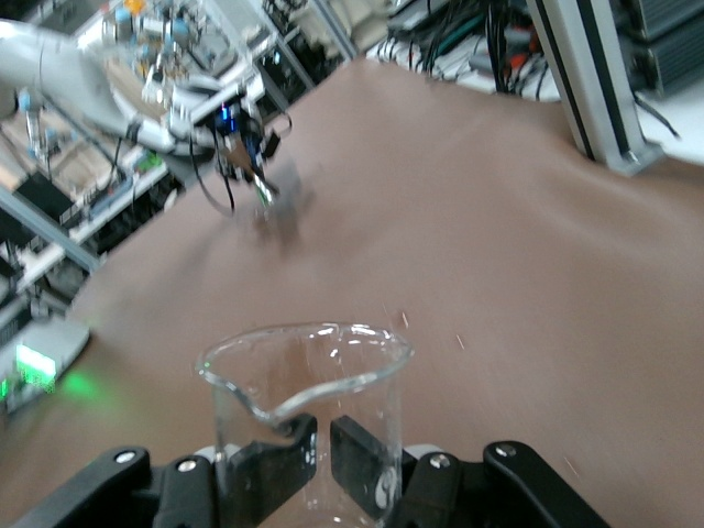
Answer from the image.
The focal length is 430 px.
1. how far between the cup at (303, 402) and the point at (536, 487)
5.6 centimetres.
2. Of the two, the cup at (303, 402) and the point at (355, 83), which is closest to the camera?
The cup at (303, 402).
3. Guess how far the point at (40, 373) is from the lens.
86.9 centimetres.
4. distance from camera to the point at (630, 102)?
36.2 centimetres.
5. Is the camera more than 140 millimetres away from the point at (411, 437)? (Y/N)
Y.
